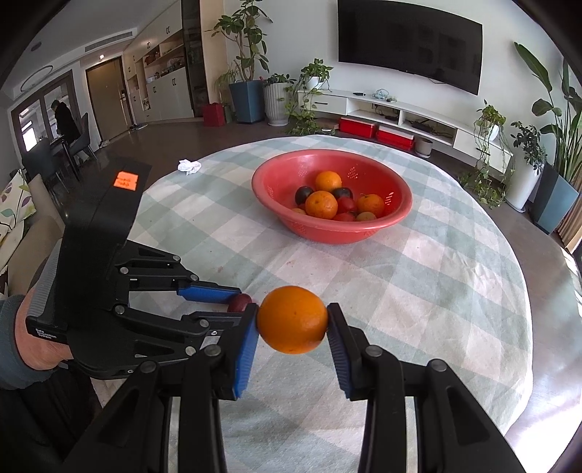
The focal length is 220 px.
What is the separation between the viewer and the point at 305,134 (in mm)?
1910

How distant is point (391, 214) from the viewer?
20.7 centimetres

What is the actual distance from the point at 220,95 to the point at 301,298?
3.32 metres

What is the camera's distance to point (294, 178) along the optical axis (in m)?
0.32

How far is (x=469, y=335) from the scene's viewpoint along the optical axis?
0.16 m

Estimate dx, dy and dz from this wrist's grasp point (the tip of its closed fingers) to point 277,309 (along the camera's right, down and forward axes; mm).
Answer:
(-8, -9, -25)

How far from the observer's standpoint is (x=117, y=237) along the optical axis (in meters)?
0.06

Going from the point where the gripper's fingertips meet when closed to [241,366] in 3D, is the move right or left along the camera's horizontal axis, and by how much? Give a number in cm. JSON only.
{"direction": "left", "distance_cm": 2.0}

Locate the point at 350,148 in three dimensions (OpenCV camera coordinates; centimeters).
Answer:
(13.9, -24.6, 47.2)

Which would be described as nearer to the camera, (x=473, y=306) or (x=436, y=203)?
(x=473, y=306)

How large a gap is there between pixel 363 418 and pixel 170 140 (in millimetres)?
3171

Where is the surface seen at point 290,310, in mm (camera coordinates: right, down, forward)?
(-1, 27, 103)

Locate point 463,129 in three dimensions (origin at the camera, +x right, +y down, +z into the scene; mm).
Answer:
(1351, -968, 1152)

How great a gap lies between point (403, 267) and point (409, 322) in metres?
0.07

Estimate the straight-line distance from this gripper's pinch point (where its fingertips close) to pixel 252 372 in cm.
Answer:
7.7

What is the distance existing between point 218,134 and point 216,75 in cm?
109.2

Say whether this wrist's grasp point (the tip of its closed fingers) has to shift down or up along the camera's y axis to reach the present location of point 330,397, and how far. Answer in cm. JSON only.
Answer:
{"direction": "down", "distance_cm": 7.6}

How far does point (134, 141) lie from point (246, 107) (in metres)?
2.26

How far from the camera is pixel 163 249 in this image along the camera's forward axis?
0.26m

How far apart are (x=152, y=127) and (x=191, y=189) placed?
4.52 m

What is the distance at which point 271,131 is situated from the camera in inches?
81.18

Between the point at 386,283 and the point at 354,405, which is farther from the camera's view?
the point at 386,283

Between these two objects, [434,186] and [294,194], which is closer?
[294,194]

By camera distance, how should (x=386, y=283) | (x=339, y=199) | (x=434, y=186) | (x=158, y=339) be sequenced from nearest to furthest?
(x=158, y=339) → (x=386, y=283) → (x=339, y=199) → (x=434, y=186)

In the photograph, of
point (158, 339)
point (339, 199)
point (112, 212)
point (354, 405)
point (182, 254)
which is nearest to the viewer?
point (112, 212)

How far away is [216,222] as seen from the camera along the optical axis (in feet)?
0.96

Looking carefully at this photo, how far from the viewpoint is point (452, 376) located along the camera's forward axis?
0.06 meters
